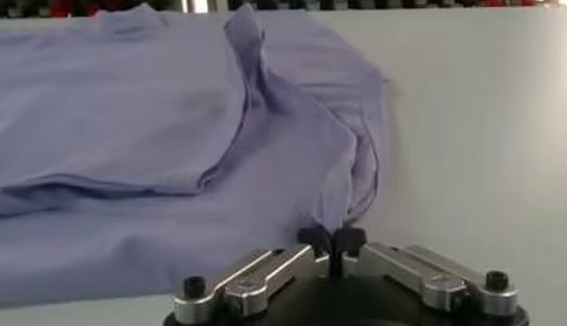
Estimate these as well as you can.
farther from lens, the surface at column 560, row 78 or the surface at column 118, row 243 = The surface at column 560, row 78
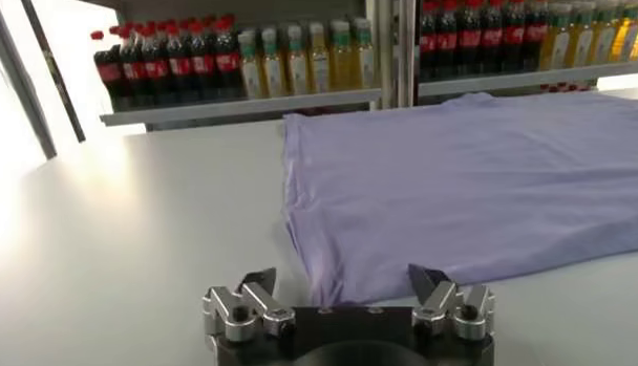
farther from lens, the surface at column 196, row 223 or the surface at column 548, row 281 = The surface at column 196, row 223
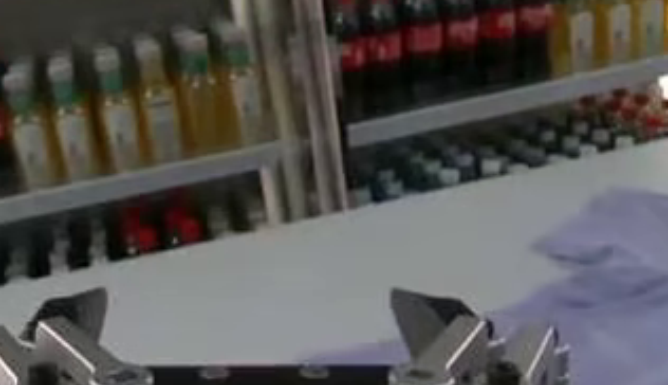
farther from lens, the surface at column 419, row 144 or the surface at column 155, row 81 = The surface at column 419, row 144
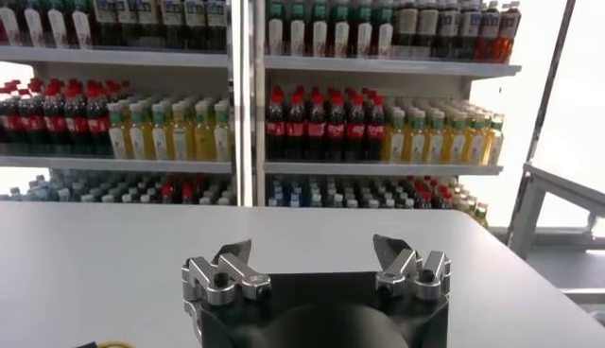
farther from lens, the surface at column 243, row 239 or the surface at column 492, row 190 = The surface at column 492, row 190
